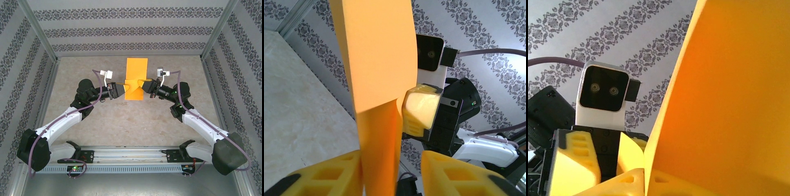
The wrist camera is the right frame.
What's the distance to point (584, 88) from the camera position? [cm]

Somewhere near 20.1 cm.

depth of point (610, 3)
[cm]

Estimated at 64.0 cm.

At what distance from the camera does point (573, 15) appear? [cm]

Approximately 56.9 cm.

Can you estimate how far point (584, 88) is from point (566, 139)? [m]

They're about 0.060 m apart.

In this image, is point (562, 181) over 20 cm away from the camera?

No

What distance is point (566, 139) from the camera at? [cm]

Approximately 15.6 cm.

